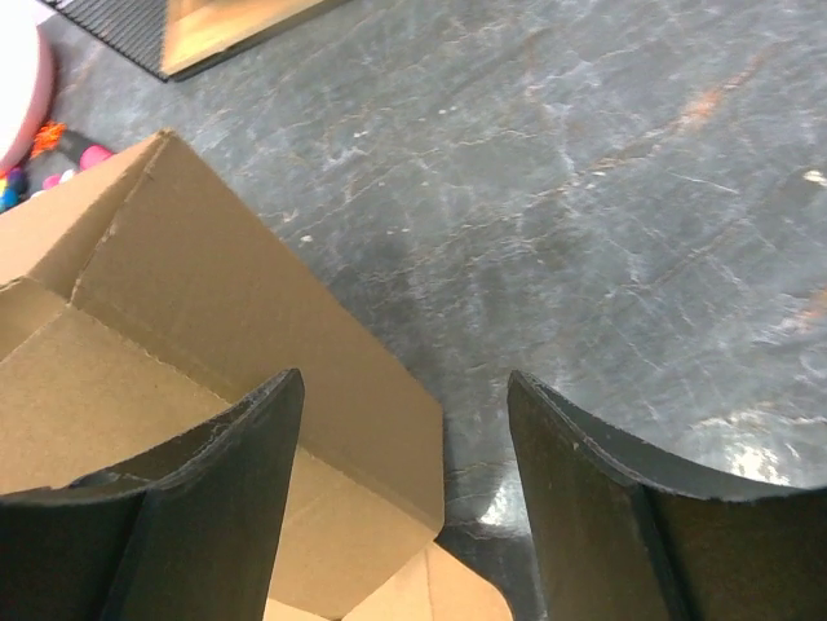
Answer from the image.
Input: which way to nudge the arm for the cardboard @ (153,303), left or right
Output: left
